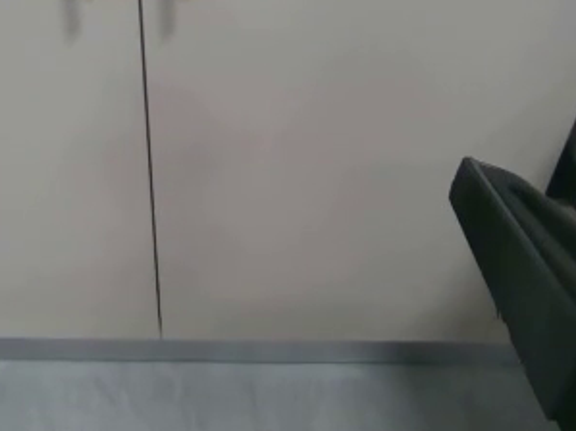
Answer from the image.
Depth of point (x=245, y=79) from the viewer?
A. 0.577m B. 0.271m

A

From where this photo was taken, how far away is the double cabinet doors @ (x=139, y=85)?
A. 0.565m B. 0.931m C. 0.208m D. 0.343m

A

Which one is farther, camera-wise: point (x=322, y=193) or point (x=532, y=422)?
A. point (x=532, y=422) B. point (x=322, y=193)

A

Estimate depth: point (x=74, y=29).
A. 1.140m B. 2.489m C. 0.522m D. 5.437m

C

dist the double cabinet doors @ (x=139, y=85) to point (x=532, y=422)?
A. 1.045m B. 0.692m

B

depth from camera for point (x=72, y=110)
A. 0.832m B. 0.572m

B

Point (x=195, y=204) vs point (x=4, y=27), which is nearer the lens?
A. point (x=195, y=204) B. point (x=4, y=27)

B

Point (x=74, y=29) from point (x=4, y=27), distance?
A. 0.038m B. 0.061m

B

